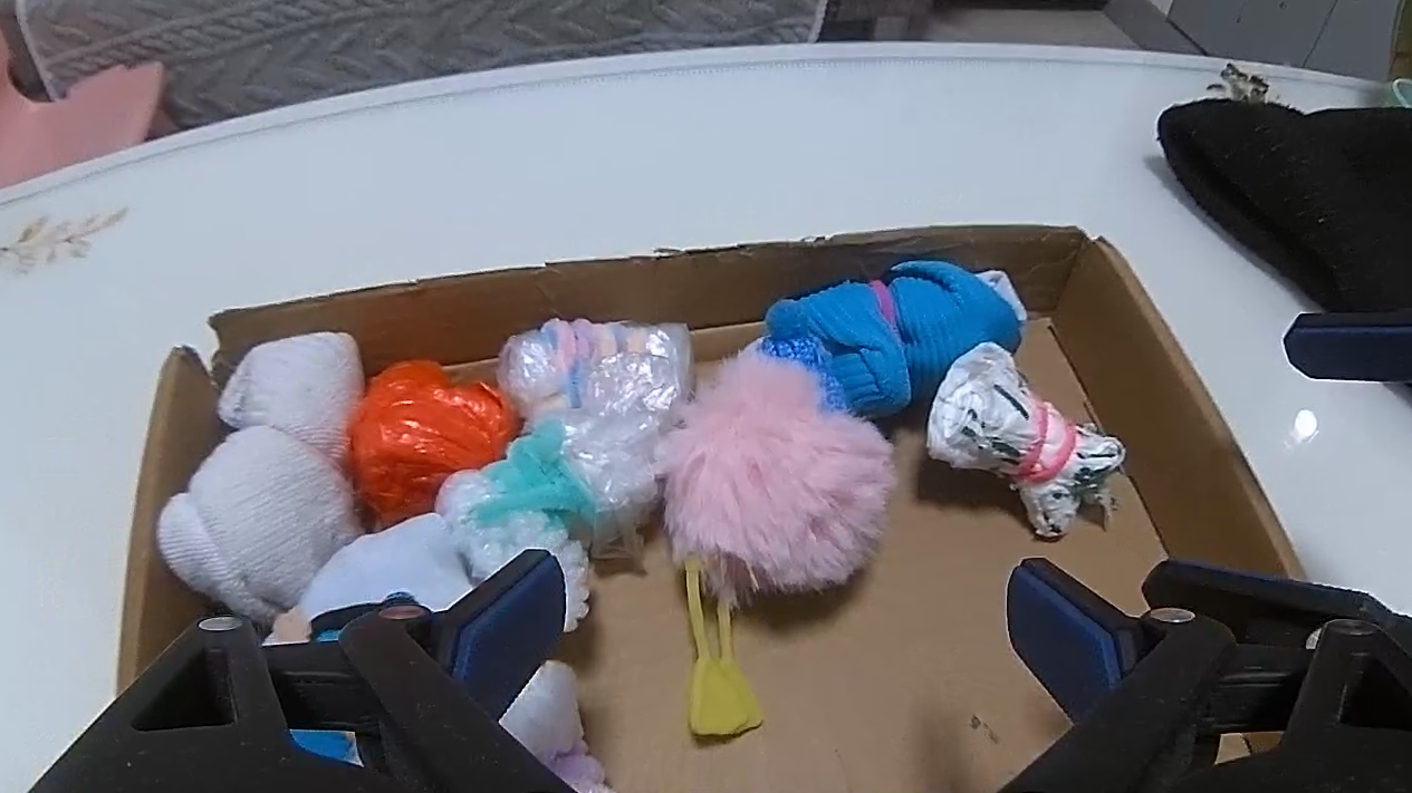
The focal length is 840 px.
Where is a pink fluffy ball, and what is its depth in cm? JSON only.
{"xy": [778, 486], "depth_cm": 20.9}
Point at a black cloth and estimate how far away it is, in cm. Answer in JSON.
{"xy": [1366, 209], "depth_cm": 33.8}
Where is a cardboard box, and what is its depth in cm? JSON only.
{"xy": [890, 687], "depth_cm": 23.1}
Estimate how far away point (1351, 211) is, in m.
0.338
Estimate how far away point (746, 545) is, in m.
0.208
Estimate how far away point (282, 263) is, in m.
0.307
